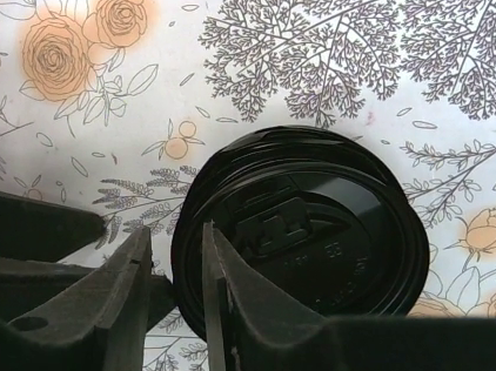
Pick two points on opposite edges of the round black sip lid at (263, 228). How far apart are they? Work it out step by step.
Physical size ≈ 9.0 cm
Edge pixels: (173, 240), (412, 211)
Size in pixels = √((412 - 173)² + (240 - 211)²) = 241 px
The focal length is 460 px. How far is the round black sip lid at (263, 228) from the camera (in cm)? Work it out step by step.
Depth = focal length · physical size / size in pixels = 460 · 9.0 / 241 = 17.2 cm
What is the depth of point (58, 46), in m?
0.23
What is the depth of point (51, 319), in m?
0.08
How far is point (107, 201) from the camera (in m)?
0.24
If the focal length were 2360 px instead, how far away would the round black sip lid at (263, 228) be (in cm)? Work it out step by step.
Depth = focal length · physical size / size in pixels = 2360 · 9.0 / 241 = 88.1 cm
